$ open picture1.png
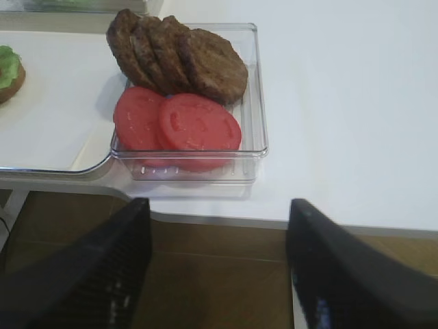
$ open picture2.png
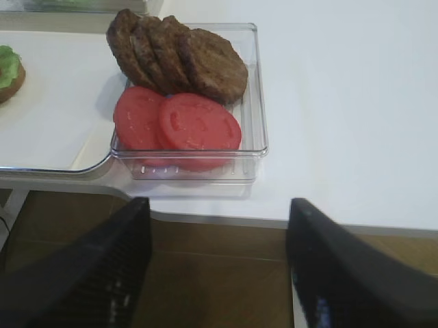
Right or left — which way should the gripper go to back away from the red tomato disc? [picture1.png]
right
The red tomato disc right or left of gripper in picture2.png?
left
